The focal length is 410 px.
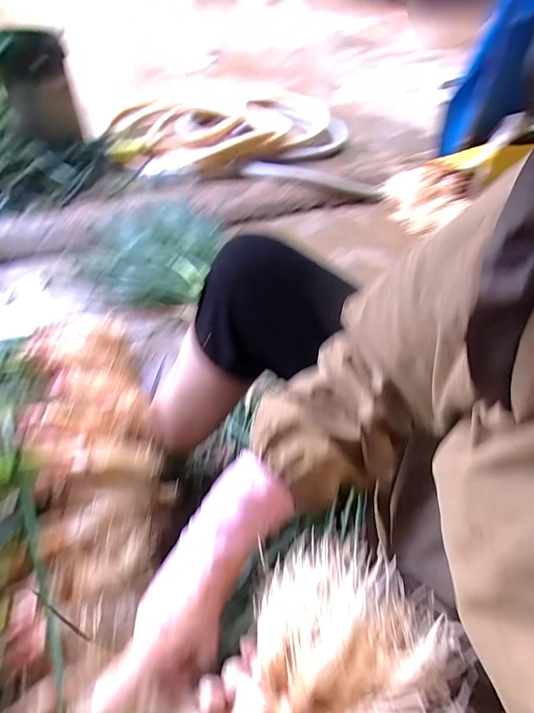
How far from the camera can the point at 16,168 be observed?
130.0 cm

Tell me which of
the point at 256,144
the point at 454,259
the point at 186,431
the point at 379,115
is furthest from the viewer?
the point at 379,115

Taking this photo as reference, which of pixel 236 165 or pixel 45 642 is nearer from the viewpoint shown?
pixel 45 642

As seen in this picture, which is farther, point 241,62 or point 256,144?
point 241,62

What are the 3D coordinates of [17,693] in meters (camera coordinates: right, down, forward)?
(-0.234, 0.315, 0.382)

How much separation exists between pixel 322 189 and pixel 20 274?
3.137 ft

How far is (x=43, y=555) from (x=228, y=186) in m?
1.199

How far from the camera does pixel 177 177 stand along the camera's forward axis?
4.557 ft

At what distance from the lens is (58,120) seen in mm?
1444

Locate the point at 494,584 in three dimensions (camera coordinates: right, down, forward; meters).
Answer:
(0.118, 0.118, 0.211)

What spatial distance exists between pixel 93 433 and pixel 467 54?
2.124 metres

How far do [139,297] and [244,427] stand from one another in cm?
47.1

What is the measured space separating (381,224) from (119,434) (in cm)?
116.7

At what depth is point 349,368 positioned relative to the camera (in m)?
0.362

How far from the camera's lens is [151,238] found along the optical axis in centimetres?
107.2

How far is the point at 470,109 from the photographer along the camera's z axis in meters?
1.357

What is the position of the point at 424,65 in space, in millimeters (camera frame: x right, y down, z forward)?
(730, -1344, 1886)

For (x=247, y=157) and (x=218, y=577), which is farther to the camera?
(x=247, y=157)

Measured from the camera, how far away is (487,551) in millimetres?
212

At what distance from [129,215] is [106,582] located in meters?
1.066

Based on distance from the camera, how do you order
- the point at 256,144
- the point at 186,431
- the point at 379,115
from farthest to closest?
the point at 379,115 > the point at 256,144 > the point at 186,431

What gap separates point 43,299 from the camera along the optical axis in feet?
3.561

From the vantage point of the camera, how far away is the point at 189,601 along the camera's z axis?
29.5 cm
